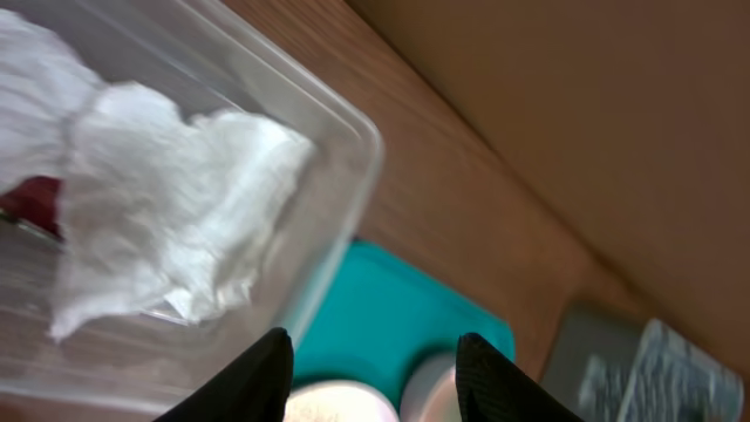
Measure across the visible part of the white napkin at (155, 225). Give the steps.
Physical span ≈ 12.8 cm
Endpoints: (59, 201), (261, 253)
Span in the image = sqrt((261 - 59)^2 + (253 - 201)^2) = 209 px
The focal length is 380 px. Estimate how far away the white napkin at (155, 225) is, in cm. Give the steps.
Depth = focal length * physical span / span in the image = 380 * 12.8 / 209 = 23.3 cm
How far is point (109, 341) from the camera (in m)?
0.256
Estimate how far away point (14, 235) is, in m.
0.223
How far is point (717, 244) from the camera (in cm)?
36.7
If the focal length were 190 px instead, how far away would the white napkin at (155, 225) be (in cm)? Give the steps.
Depth = focal length * physical span / span in the image = 190 * 12.8 / 209 = 11.6 cm
